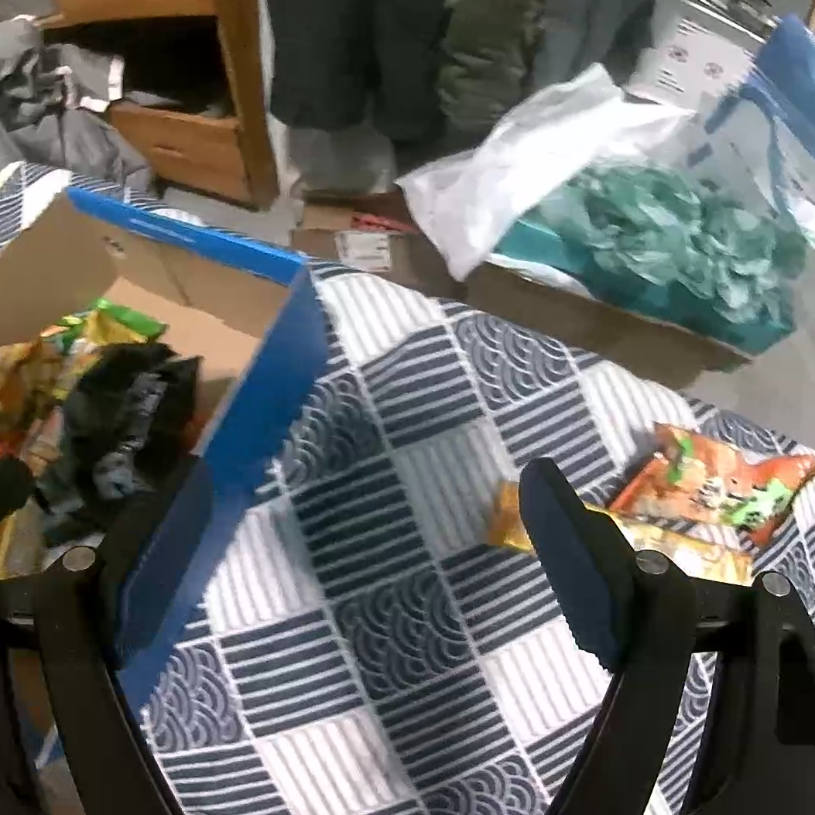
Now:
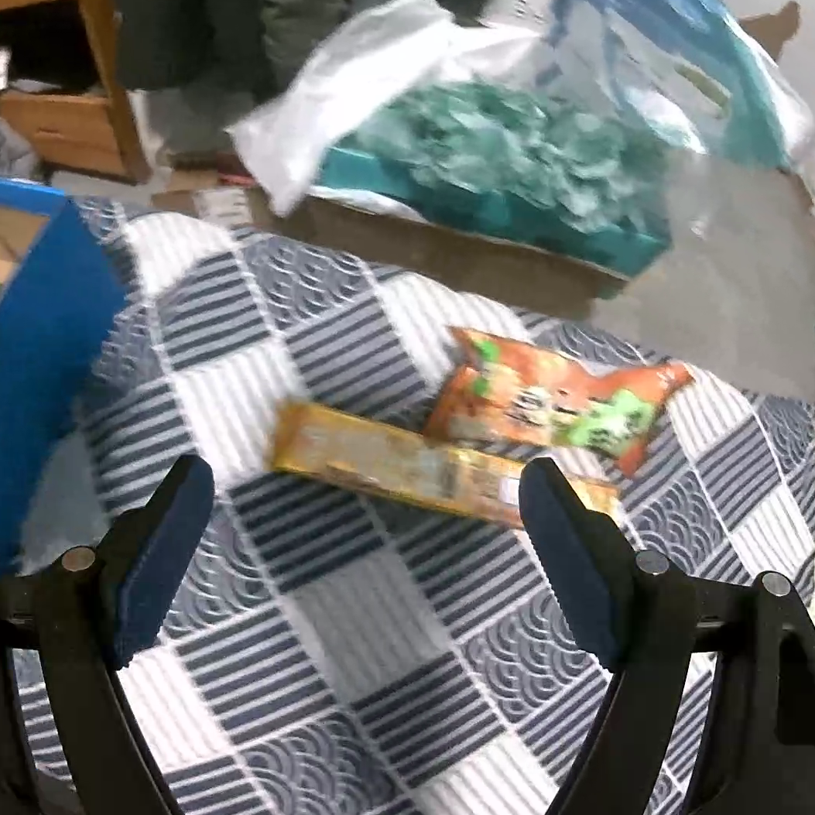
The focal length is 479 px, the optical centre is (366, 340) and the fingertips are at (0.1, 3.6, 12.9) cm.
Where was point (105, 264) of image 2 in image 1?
[319, 330]
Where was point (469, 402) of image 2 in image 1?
[659, 487]
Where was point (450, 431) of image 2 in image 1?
[635, 509]
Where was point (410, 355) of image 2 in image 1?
[602, 438]
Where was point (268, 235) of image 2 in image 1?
[474, 311]
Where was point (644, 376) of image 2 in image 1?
[788, 465]
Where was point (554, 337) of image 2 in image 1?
[715, 425]
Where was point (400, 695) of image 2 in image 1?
[565, 738]
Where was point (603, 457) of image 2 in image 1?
[741, 530]
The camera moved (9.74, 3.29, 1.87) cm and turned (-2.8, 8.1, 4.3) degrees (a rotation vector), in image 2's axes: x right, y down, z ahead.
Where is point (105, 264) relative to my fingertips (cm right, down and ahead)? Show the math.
In image 1: (319, 330)
Lens distortion: too large to triangulate
Depth by eye ≈ 27.3 cm
Right of the camera ≈ -16.8 cm
Down from the camera ≈ -4.9 cm
Offset = (right, down, depth) - fingertips = (-16.8, -4.9, 27.3) - (0.1, 3.6, 12.9) = (-16.9, -8.5, 14.4) cm
Between the fingers? no
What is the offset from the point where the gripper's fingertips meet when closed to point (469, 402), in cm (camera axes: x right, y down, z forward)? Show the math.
In image 1: (659, 487)
Lens distortion: too large to triangulate
Depth by eye ≈ 26.1 cm
Right of the camera ≈ 5.7 cm
Down from the camera ≈ 3.5 cm
Offset = (right, down, depth) - fingertips = (5.7, 3.5, 26.1) - (0.1, 3.6, 12.9) = (5.6, -0.1, 13.2) cm
Between the fingers? no
